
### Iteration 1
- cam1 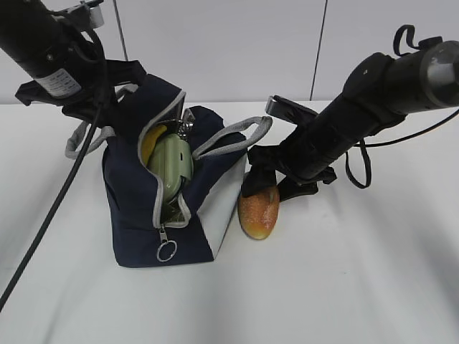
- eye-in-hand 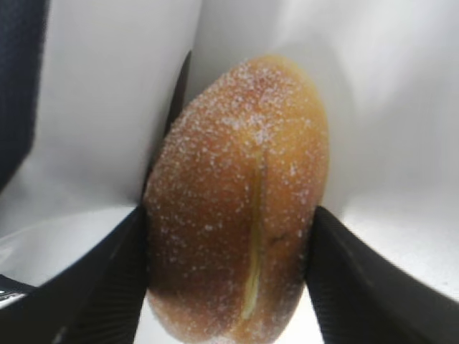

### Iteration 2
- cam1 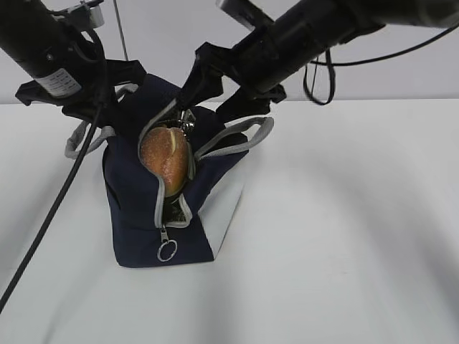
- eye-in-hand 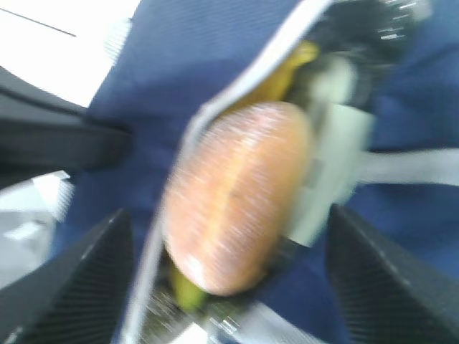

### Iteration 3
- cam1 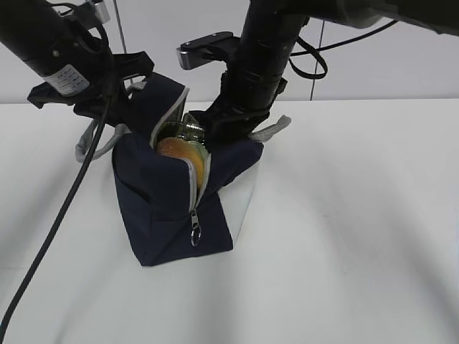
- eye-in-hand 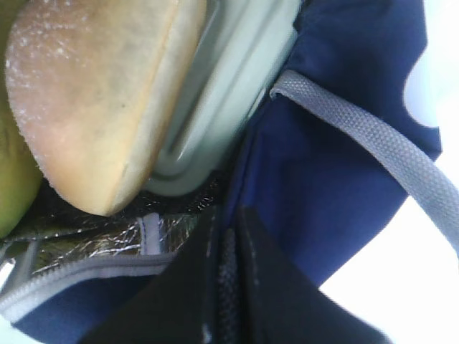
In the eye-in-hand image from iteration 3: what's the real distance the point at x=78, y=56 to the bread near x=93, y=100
About 0.6 in

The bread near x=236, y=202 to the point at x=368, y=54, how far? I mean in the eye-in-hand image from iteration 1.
About 3.0 in

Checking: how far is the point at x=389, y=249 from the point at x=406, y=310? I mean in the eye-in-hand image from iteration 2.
About 0.8 in

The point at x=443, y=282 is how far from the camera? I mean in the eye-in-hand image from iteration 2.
About 3.0 in

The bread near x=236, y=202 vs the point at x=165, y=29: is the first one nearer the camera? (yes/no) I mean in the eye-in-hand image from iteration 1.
Yes

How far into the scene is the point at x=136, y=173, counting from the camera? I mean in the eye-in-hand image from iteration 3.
About 5.4 in

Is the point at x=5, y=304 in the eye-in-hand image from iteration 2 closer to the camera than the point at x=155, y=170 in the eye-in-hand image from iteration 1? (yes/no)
Yes

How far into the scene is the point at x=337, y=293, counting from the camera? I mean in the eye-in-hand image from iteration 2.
About 4.3 in

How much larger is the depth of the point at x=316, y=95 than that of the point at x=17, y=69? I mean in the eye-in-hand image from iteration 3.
About 1.2 in

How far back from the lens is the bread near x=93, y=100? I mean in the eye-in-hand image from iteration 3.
About 4.9 in

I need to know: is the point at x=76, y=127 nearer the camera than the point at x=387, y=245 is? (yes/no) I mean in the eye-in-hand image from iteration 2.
No

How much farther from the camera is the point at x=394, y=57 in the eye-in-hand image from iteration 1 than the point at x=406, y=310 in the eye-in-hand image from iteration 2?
2.1 in

